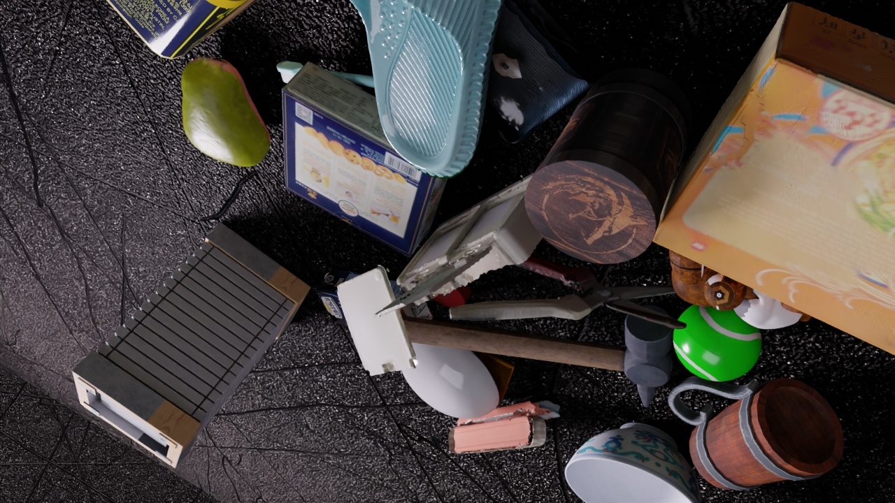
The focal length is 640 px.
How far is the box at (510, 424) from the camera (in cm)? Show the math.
Endpoints: (452, 427), (557, 417)
True span: about 13.3 cm
Apparent span = sqrt((557 - 452)^2 + (427 - 417)^2) = 105 px
Distance from the camera = focal length * true span / apparent span = 640 * 13.3 / 105 = 81.1 cm
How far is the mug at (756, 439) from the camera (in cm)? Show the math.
Endpoints: (673, 412), (837, 416)
True span: about 14.7 cm
Apparent span = sqrt((837 - 673)^2 + (416 - 412)^2) = 164 px
Distance from the camera = focal length * true span / apparent span = 640 * 14.7 / 164 = 57.4 cm
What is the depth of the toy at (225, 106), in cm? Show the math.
Endpoints: (194, 59), (248, 167)
True span: about 11.6 cm
Apparent span = sqrt((248 - 194)^2 + (167 - 59)^2) = 121 px
Distance from the camera = focal length * true span / apparent span = 640 * 11.6 / 121 = 61.4 cm
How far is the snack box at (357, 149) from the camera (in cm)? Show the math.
Endpoints: (282, 101), (443, 191)
True span: about 16.4 cm
Apparent span = sqrt((443 - 282)^2 + (191 - 101)^2) = 184 px
Distance from the camera = focal length * true span / apparent span = 640 * 16.4 / 184 = 57.0 cm
